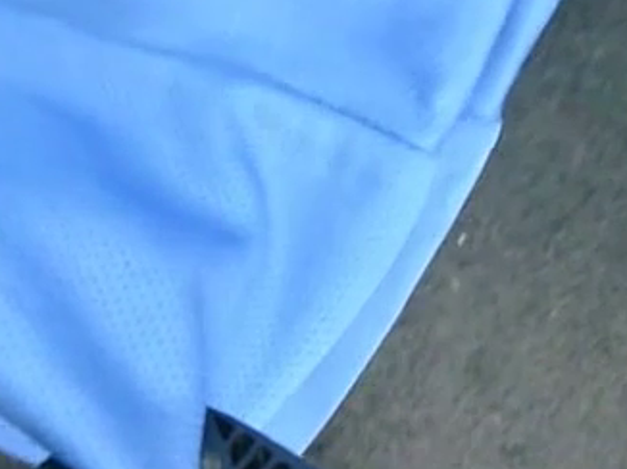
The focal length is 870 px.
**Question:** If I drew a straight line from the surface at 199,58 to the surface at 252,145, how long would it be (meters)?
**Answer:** Around 0.018 meters.

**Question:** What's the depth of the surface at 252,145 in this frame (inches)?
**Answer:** Roughly 6.1 inches from the viewpoint.

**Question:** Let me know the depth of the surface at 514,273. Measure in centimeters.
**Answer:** 19.3 centimeters or so.

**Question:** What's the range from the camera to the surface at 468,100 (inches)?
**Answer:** Approximately 6.7 inches.

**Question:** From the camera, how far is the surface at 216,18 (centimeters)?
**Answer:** 15.8 centimeters from the camera.

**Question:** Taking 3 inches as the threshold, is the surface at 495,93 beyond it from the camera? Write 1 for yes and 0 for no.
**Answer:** 1

